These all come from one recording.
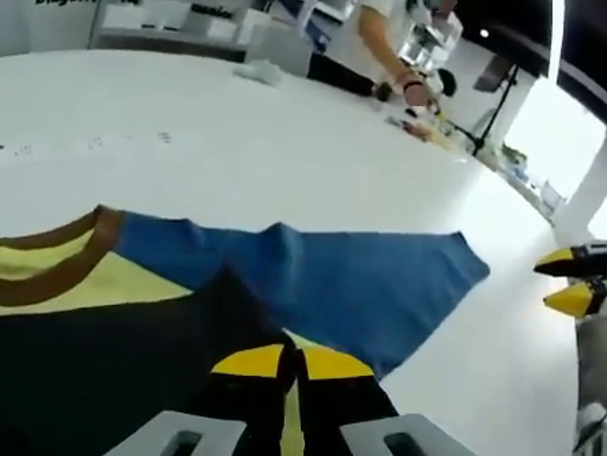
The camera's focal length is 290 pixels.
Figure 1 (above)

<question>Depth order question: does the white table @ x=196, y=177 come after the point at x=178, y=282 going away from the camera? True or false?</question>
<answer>True.</answer>
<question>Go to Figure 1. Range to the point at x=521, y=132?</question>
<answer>400.9 centimeters.</answer>
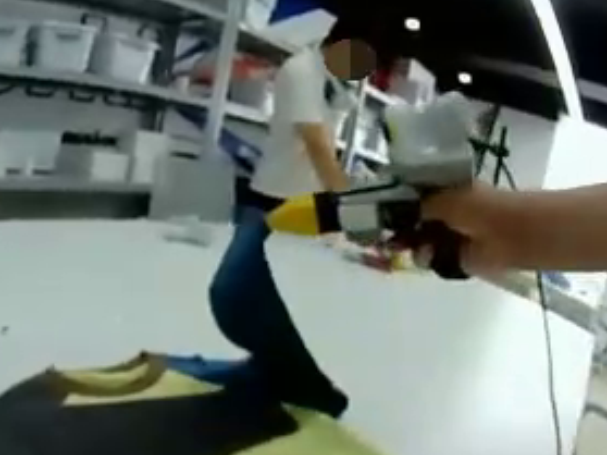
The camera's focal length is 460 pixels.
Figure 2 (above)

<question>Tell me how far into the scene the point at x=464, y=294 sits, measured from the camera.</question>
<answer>144.6 centimeters.</answer>
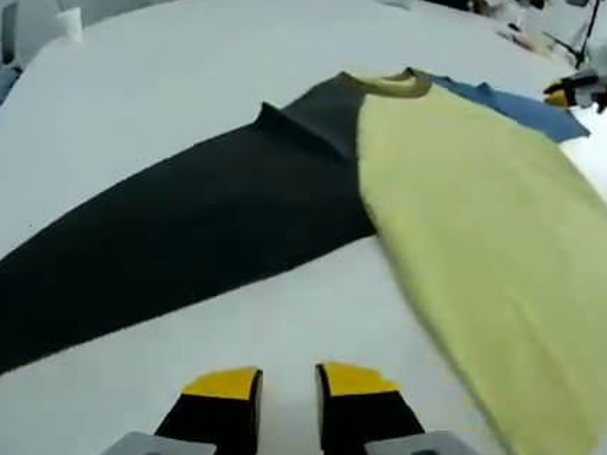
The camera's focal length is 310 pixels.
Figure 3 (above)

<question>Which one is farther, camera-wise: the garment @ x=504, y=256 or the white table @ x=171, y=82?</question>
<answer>The white table.</answer>
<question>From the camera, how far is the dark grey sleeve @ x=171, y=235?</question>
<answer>17.7 centimeters.</answer>
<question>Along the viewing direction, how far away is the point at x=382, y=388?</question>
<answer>8.1 centimeters.</answer>
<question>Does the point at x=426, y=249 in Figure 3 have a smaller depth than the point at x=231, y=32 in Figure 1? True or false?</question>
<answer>True.</answer>
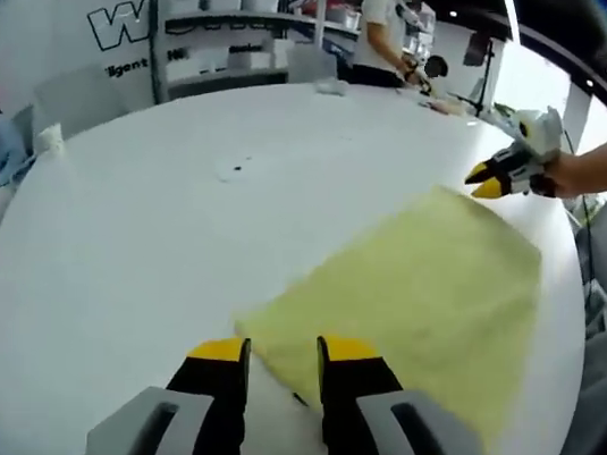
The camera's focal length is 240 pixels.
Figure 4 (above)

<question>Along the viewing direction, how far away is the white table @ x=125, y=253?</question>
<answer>19.1 centimeters.</answer>
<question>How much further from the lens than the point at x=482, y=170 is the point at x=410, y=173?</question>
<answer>8.3 centimeters.</answer>
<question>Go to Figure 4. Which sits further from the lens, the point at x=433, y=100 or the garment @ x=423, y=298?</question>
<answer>The point at x=433, y=100.</answer>
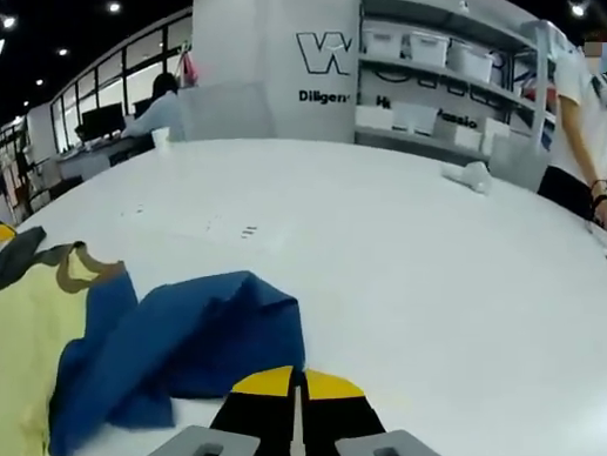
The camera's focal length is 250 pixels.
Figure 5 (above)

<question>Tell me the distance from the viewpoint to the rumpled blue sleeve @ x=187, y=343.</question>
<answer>12.5 centimeters.</answer>
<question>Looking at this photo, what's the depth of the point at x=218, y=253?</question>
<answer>23.9 centimeters.</answer>
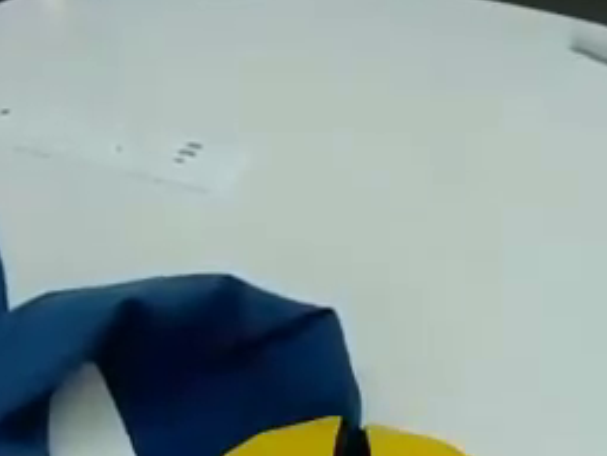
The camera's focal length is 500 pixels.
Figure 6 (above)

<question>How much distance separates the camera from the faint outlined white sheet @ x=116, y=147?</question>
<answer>32.4 centimeters.</answer>
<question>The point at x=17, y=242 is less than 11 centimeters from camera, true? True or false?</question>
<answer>False.</answer>
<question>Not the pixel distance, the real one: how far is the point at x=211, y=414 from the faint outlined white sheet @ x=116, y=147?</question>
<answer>21.9 centimeters.</answer>
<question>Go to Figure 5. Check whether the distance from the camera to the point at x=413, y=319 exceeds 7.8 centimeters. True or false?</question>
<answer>True.</answer>
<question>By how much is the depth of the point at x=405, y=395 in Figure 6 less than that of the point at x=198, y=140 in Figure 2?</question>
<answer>311.0 centimeters.</answer>
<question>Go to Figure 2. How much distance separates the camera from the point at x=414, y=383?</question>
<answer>64.1 centimeters.</answer>
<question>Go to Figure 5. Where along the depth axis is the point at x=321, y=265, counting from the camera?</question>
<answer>22.5 centimeters.</answer>
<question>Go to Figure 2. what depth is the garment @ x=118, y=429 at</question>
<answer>34.3 centimeters.</answer>
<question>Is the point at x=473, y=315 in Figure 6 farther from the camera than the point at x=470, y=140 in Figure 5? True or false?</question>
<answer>False.</answer>
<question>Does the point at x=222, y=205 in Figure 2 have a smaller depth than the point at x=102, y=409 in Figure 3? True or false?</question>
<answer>False.</answer>
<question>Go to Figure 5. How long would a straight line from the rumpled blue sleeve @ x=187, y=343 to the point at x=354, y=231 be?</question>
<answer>21.3 centimeters.</answer>
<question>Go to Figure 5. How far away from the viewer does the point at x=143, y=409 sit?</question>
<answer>9.1 centimeters.</answer>
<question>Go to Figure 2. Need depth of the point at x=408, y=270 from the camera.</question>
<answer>156.7 centimeters.</answer>
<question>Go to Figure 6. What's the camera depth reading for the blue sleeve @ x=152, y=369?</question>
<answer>18.2 centimeters.</answer>
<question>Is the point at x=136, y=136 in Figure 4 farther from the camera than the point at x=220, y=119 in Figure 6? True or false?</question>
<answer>True.</answer>
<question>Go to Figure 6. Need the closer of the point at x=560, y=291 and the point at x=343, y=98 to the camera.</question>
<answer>The point at x=560, y=291.</answer>
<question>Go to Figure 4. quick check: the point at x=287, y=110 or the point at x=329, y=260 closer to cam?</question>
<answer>The point at x=329, y=260.</answer>
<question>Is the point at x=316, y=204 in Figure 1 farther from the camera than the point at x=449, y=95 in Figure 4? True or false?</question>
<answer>False.</answer>
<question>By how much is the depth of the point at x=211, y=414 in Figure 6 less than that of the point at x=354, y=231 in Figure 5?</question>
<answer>11.4 centimeters.</answer>
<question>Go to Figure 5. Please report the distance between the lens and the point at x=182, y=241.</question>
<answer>25.6 centimeters.</answer>
